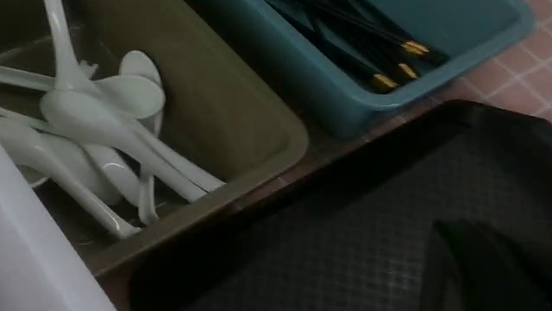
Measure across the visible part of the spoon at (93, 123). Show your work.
True size ≈ 12.4 cm
Opposite edges: (43, 97), (180, 169)
Size in pixels = √((180 − 43)² + (169 − 97)²) = 155 px
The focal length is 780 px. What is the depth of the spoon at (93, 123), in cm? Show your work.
Distance = focal length × true size ÷ size in pixels = 780 × 12.4 ÷ 155 = 62.4 cm
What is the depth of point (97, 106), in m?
0.62
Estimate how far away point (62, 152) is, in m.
0.61
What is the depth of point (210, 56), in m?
0.64
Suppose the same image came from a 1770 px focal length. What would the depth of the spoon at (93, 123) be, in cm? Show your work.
Distance = focal length × true size ÷ size in pixels = 1770 × 12.4 ÷ 155 = 141.6 cm
